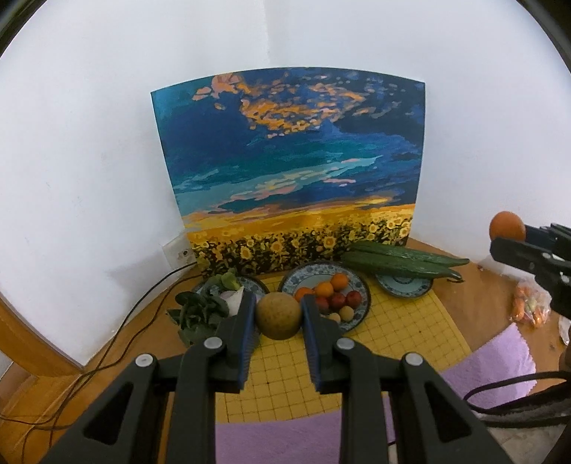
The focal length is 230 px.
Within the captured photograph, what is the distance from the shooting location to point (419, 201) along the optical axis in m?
0.474

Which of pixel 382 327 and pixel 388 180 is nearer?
pixel 382 327

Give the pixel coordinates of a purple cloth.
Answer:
[494,360]

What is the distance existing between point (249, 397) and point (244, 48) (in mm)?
702

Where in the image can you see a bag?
(529, 304)

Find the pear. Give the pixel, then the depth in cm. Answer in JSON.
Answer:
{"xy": [279, 315], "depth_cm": 10.2}

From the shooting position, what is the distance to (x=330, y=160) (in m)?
0.377

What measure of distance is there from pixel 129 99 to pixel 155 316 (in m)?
0.421

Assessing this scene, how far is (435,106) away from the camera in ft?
1.106

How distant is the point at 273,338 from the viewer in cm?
10.4

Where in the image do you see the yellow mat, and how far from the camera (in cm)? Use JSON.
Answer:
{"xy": [397, 333], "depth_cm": 34.2}

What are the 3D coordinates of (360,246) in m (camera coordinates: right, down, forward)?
(0.158, 0.030, 0.460)

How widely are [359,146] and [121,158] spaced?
413 mm

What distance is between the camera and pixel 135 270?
37.9 cm

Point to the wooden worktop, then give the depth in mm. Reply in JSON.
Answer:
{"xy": [468, 296], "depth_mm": 379}

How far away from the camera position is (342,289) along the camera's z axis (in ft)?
1.346

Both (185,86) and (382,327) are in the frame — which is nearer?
(185,86)

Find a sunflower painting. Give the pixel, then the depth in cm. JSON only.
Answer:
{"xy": [293, 166], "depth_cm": 37.1}

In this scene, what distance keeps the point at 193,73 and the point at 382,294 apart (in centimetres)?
58.1

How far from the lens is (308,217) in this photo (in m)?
0.428

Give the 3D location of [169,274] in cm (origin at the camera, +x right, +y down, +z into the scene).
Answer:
(-24.8, 9.0, 43.7)

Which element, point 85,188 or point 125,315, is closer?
point 85,188

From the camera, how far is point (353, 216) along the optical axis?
0.446m
